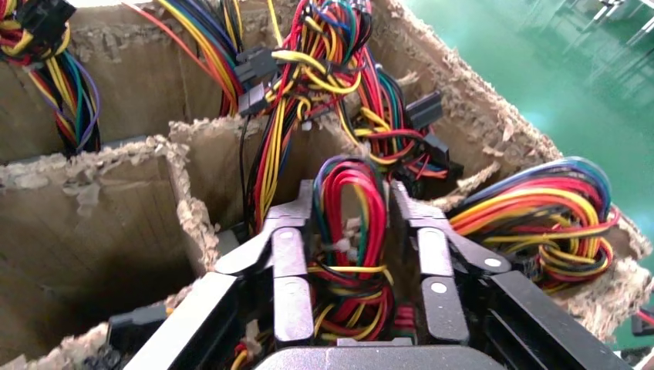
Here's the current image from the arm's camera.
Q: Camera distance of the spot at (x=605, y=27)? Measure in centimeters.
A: Its depth is about 284.4 cm.
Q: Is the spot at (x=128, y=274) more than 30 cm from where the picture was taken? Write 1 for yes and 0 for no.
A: 0
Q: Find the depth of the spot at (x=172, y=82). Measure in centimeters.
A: It's roughly 23.0 cm from the lens.
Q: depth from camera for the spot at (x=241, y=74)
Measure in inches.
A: The depth is 6.5 in.
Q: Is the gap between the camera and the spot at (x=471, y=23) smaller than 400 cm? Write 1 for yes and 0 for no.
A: 1
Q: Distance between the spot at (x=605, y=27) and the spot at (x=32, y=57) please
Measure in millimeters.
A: It comes to 3896 mm.
